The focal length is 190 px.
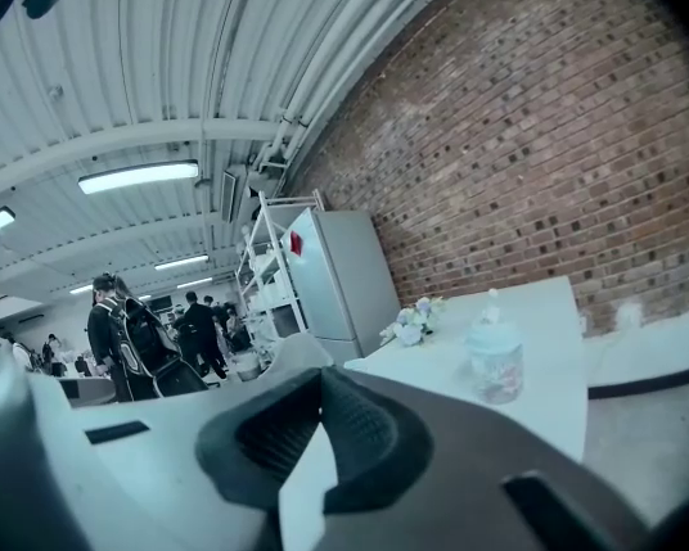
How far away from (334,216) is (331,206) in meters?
0.720

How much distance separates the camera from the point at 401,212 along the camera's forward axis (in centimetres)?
133.7

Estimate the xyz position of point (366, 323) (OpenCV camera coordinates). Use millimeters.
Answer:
(144, 299, 1208)

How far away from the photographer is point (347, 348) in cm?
115.9

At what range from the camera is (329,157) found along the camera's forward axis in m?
1.730

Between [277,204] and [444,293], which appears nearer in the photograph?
[444,293]

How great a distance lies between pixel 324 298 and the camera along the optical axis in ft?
4.014

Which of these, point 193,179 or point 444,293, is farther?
point 193,179

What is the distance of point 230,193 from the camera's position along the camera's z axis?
7.146 ft

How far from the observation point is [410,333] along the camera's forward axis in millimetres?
631

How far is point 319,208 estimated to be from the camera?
6.166ft

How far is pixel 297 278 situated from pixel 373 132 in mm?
1277

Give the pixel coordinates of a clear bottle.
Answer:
(495,356)

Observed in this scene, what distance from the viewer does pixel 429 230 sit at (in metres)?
1.214

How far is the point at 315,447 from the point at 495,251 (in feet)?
3.881

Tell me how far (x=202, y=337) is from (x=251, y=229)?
178.6cm

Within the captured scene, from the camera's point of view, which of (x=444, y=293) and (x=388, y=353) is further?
(x=444, y=293)

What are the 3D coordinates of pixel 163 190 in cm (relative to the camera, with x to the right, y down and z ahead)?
(-237.3, -113.5, 180.6)
